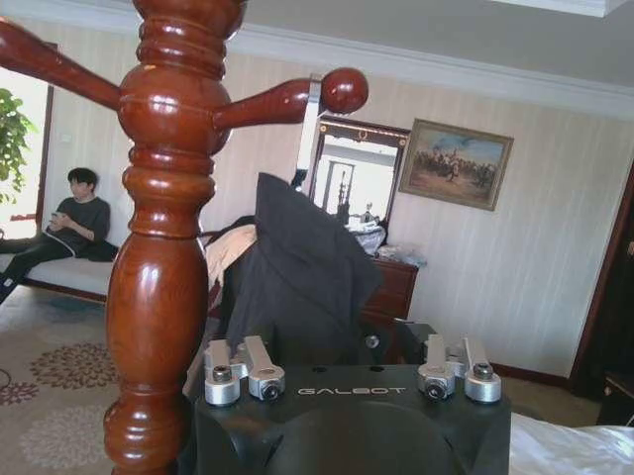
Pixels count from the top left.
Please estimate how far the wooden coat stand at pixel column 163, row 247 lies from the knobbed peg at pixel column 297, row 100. 0.16 metres
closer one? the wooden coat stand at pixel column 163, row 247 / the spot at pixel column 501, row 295 the wooden coat stand at pixel column 163, row 247
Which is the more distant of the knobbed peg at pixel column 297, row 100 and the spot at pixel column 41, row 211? the spot at pixel column 41, row 211
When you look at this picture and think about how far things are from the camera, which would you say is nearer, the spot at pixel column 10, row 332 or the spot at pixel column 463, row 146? the spot at pixel column 10, row 332
